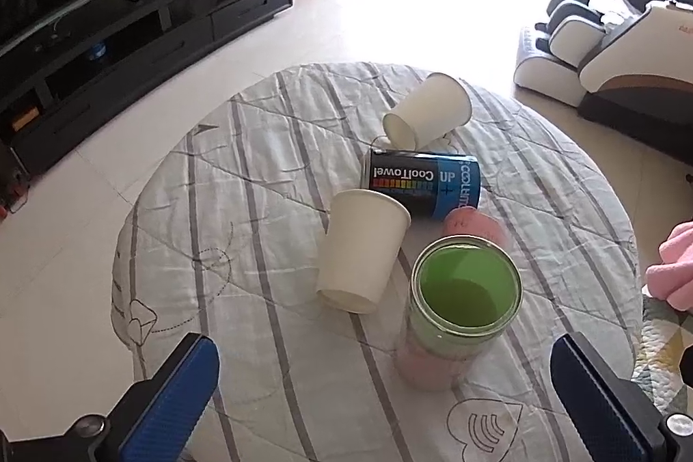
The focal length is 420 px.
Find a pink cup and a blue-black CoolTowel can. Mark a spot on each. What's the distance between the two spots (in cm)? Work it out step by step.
Pink cup: pixel (460, 222), depth: about 35.9 cm
Blue-black CoolTowel can: pixel (430, 185), depth: about 38.6 cm
Difference in the image plane: about 4.1 cm
Depth difference = 38.6 - 35.9 = 2.7 cm
Distance = sqrt(difference in the image plane^2 + depth difference^2) = sqrt(4.1^2 + 2.7^2) = 4.9 cm
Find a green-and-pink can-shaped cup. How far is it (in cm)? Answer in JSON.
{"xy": [465, 281], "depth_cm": 27.9}
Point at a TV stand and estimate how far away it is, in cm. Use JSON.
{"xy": [62, 83], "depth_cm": 121.2}
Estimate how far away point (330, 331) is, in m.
0.34
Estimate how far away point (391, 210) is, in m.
0.35
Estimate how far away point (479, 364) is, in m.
0.34
